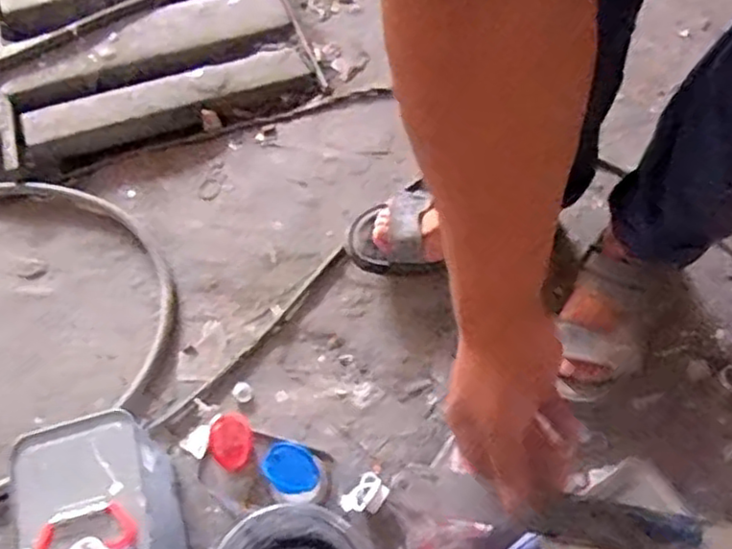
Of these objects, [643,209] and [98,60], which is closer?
[643,209]

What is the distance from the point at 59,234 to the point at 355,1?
0.572 metres

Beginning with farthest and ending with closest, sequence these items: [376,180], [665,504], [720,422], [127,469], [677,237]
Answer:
[376,180]
[720,422]
[677,237]
[127,469]
[665,504]

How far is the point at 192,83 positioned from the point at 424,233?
0.432 meters

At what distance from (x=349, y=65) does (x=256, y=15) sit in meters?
0.183

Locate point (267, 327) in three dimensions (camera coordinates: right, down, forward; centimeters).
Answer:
(-11.9, 6.4, 83.3)

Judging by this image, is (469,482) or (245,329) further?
(245,329)

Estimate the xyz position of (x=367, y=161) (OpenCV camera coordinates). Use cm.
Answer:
(0.3, -15.2, 93.5)

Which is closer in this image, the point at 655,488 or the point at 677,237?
the point at 655,488

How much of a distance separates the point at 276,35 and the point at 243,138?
18.6 cm

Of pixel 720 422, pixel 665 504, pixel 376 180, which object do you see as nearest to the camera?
pixel 665 504

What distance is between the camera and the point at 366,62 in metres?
1.026

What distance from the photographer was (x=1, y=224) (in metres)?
0.880

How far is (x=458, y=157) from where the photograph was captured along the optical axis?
0.345 metres

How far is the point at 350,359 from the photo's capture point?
819 mm

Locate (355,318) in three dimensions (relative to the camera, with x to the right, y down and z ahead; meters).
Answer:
(-0.013, 0.053, 0.837)

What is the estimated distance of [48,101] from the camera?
97.0 centimetres

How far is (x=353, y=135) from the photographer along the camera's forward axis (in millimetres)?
958

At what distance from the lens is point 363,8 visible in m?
1.089

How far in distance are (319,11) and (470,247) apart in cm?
82.1

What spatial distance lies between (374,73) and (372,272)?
0.340 metres

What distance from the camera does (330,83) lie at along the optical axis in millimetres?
1007

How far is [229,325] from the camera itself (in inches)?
32.91
